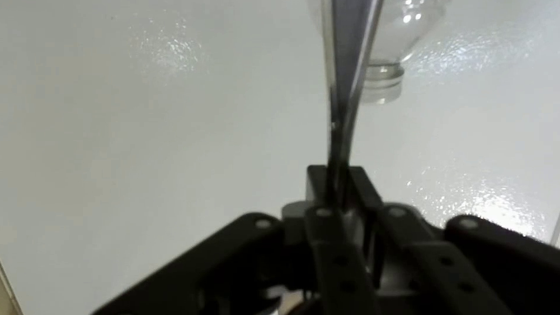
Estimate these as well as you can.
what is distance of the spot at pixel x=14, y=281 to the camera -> 22.3 inches
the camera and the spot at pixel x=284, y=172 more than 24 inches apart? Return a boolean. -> false
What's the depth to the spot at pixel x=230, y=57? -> 15.2 inches
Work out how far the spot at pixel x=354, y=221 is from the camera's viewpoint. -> 5.6 inches
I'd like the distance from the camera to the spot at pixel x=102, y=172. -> 18.1 inches
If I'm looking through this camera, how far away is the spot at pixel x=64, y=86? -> 16.1 inches
